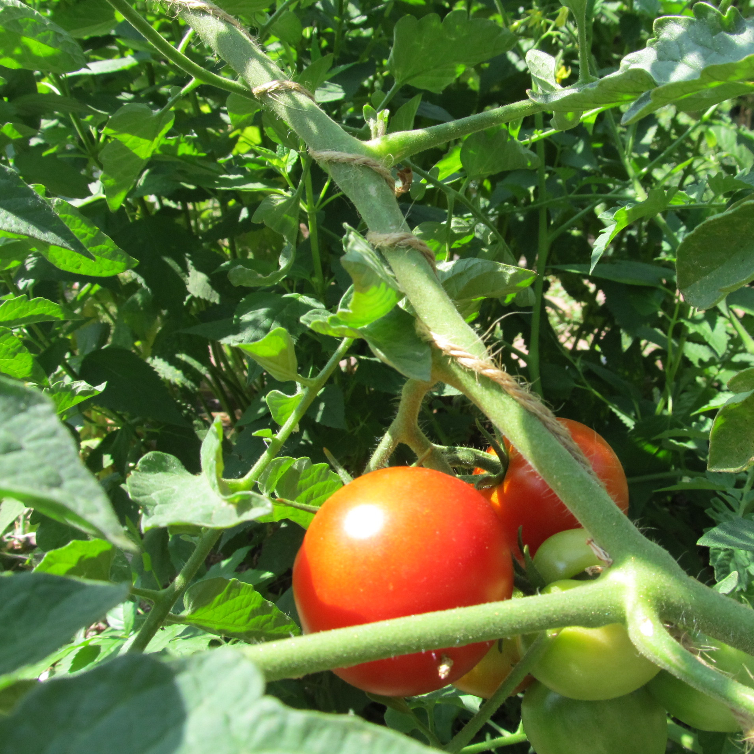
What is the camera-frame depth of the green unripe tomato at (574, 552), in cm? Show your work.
Edge pixels: (533, 560), (590, 537)
True span parallel to the image plane ~ 1.8 cm
Span in pixels = sqrt((590 - 533)**2 + (560 - 537)**2) = 61 px
Focal length ~ 840 px
Depth = focal length * true span / span in pixels = 840 * 1.8 / 61 = 24.8 cm
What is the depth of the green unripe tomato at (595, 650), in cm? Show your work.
Edge pixels: (545, 586), (633, 690)
True span parallel to the image plane ~ 3.6 cm
Span in pixels = sqrt((633 - 545)**2 + (690 - 586)**2) = 136 px
Depth = focal length * true span / span in pixels = 840 * 3.6 / 136 = 22.2 cm
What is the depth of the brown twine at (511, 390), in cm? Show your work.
Edge pixels: (415, 320), (591, 464)
True span parallel to the image plane ~ 6.1 cm
Span in pixels = sqrt((591 - 415)**2 + (464 - 320)**2) = 227 px
Depth = focal length * true span / span in pixels = 840 * 6.1 / 227 = 22.6 cm
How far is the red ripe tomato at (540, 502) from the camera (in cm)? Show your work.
Edge pixels: (494, 508), (612, 450)
True span parallel to the image plane ~ 4.4 cm
Span in pixels = sqrt((612 - 494)**2 + (508 - 450)**2) = 131 px
Depth = focal length * true span / span in pixels = 840 * 4.4 / 131 = 28.2 cm
